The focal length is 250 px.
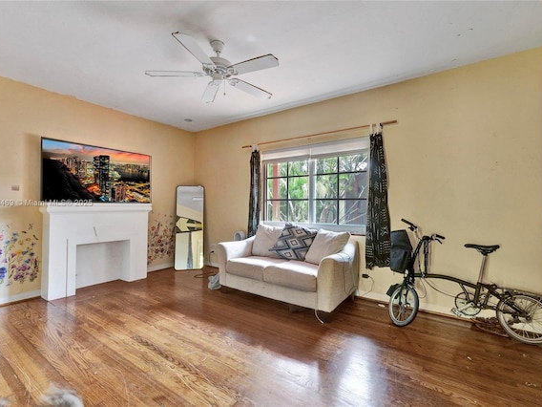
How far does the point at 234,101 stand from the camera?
3.56 m

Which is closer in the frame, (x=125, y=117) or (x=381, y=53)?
(x=381, y=53)

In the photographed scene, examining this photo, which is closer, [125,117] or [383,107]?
[383,107]

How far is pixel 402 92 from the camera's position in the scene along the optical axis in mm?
2902

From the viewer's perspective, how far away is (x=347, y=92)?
3.21 metres

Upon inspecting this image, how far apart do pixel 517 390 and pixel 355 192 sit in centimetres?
220

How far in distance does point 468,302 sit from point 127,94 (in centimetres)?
454

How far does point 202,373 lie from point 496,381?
1.95 m

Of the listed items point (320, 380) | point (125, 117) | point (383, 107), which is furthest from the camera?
point (125, 117)

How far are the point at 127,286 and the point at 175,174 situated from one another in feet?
6.72

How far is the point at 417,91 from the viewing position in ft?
9.24

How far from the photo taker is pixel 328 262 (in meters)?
2.45

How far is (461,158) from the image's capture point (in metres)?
2.57

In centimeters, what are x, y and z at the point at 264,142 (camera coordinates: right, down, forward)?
(-9, -96, 404)

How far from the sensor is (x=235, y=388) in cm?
160

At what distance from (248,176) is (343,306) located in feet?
7.97

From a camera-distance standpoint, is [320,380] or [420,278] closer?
[320,380]

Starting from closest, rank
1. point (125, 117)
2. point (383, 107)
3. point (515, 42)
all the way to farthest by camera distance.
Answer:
point (515, 42), point (383, 107), point (125, 117)

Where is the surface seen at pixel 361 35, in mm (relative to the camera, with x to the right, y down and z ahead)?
(767, -1421, 2147)

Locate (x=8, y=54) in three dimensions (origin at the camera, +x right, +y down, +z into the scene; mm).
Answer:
(-2525, -1427, 2502)

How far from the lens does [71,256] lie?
3243 mm

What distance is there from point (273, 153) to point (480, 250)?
2809mm

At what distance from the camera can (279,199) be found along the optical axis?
4.01 meters
